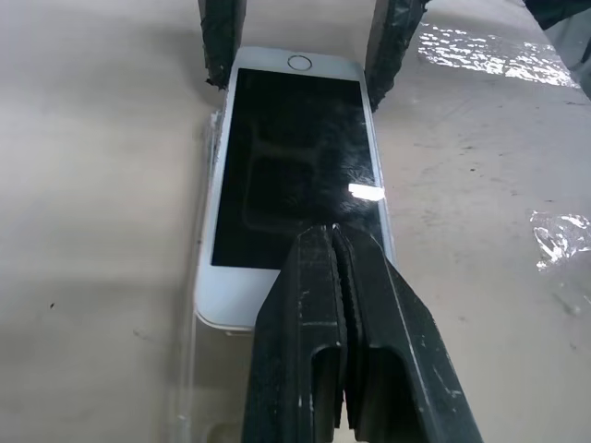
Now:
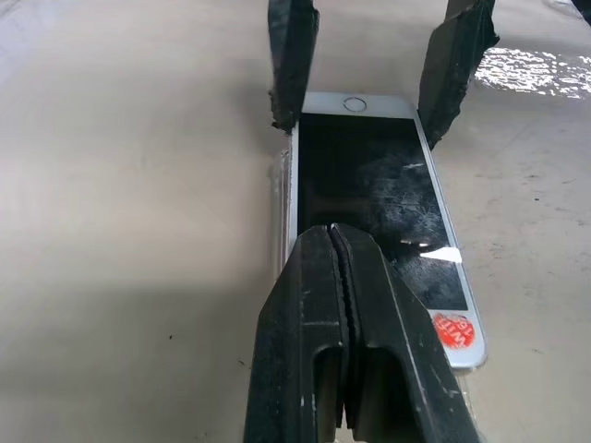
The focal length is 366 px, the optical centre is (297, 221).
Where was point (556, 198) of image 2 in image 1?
[491, 169]
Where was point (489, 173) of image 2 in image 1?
[427, 143]
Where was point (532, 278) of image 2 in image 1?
[463, 246]
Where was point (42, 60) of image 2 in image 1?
out of view
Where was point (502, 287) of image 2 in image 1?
[433, 255]
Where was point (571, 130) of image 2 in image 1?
[508, 106]
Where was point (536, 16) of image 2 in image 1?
[482, 1]
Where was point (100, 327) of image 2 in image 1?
out of view
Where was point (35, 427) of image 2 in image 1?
out of view
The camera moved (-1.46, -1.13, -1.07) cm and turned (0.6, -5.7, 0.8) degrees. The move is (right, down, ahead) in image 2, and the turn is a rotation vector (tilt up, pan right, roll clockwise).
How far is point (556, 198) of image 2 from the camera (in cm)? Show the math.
In image 1: (491, 169)
Lens distortion: small
Without the rotation = (491, 169) rotated by (-0.6, 5.7, -0.8) degrees = (539, 167)
Parallax in y = 167 − 198 = -31 px
Pixels from centre = 167 − 221 = -54 px
Depth = (focal length × move down − pixels from centre × move ahead) / parallax = (366 × (-1.13) − (-54) × (-1.07)) / (-31) = (-413.58 − 57.78) / (-31) = -471.36 / (-31) = 15.2 cm
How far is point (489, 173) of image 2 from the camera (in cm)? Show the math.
In image 1: (427, 143)
Lens distortion: small
Without the rotation = (427, 143) rotated by (-0.6, 5.7, -0.8) degrees = (468, 142)
Parallax in y = 142 − 173 = -31 px
Pixels from centre = 142 − 221 = -79 px
Depth = (focal length × move down − pixels from centre × move ahead) / parallax = (366 × (-1.13) − (-79) × (-1.07)) / (-31) = (-413.58 − 84.53) / (-31) = -498.11 / (-31) = 16.1 cm
